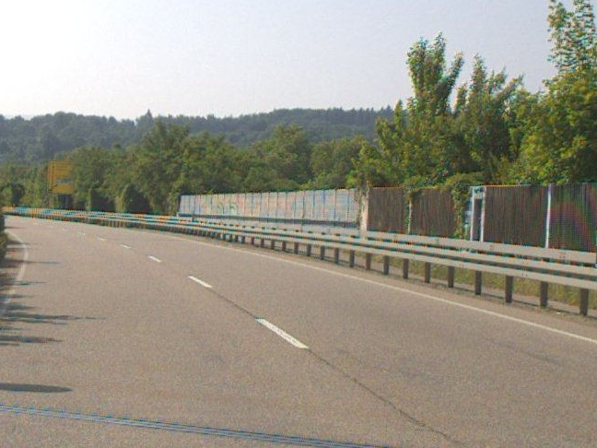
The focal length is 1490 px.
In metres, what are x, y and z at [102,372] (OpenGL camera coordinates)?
(-1.90, -1.38, -14.35)

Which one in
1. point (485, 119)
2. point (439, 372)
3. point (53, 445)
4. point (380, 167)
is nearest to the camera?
point (53, 445)

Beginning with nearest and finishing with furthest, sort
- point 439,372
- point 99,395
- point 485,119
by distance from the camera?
point 99,395, point 439,372, point 485,119

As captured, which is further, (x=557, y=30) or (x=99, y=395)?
(x=557, y=30)

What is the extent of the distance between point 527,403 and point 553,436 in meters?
1.87

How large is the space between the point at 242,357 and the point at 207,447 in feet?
20.1

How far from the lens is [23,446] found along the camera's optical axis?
31.8 feet

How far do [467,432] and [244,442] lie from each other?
1.70 m

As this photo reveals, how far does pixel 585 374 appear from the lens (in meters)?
14.9

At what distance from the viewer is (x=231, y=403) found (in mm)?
12270

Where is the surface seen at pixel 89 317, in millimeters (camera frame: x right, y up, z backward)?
(-2962, -1275, -21021)

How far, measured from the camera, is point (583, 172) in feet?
105

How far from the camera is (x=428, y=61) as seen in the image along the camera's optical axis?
180 ft

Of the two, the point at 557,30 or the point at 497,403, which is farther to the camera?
the point at 557,30

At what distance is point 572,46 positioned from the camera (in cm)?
3249

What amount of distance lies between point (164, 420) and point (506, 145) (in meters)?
33.3

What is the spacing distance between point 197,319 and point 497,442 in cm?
1044

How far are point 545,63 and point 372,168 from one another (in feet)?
61.8

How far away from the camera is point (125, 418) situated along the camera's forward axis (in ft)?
36.7

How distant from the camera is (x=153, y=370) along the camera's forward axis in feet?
47.8

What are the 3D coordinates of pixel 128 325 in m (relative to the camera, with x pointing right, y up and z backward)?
(-2.24, -1.28, -19.53)

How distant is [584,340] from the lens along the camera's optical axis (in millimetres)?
18342

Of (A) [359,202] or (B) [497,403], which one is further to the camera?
(A) [359,202]
